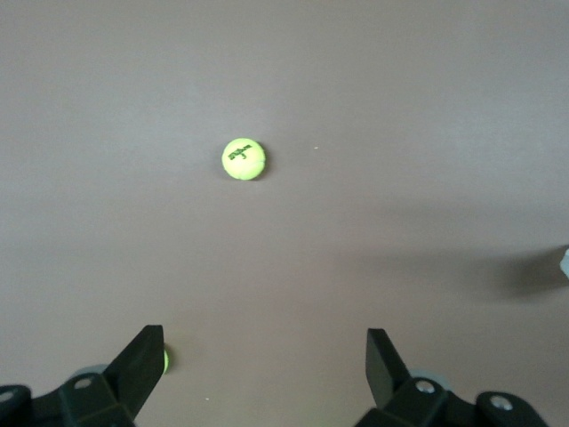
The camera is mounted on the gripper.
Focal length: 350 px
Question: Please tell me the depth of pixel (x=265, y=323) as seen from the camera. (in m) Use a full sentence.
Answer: The distance between the lens and pixel (x=265, y=323) is 0.649 m.

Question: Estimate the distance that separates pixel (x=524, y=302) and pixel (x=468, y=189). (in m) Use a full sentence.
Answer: Measured point to point, pixel (x=524, y=302) and pixel (x=468, y=189) are 0.230 m apart.

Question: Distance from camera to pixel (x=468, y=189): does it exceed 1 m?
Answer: no

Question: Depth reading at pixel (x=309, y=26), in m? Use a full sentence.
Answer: From the viewpoint of this photo, pixel (x=309, y=26) is 0.569 m away.

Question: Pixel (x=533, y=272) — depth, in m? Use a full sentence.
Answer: The camera's distance to pixel (x=533, y=272) comes out to 0.604 m.

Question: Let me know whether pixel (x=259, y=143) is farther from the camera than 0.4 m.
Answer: yes

